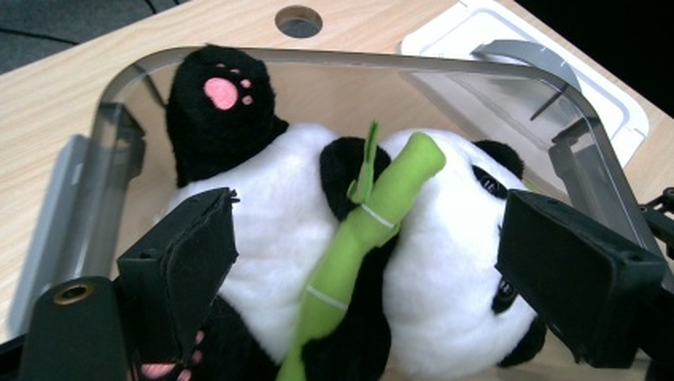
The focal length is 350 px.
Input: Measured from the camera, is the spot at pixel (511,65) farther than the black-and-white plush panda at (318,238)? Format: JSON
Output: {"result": true}
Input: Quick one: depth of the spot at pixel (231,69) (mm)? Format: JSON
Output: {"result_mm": 144}
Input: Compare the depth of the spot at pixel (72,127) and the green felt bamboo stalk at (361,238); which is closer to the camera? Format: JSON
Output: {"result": "green felt bamboo stalk at (361,238)"}
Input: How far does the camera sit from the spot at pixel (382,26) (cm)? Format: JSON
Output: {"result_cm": 37.4}
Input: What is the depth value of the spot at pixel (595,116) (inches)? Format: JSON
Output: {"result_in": 6.9}
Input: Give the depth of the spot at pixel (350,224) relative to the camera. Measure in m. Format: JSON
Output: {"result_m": 0.145}
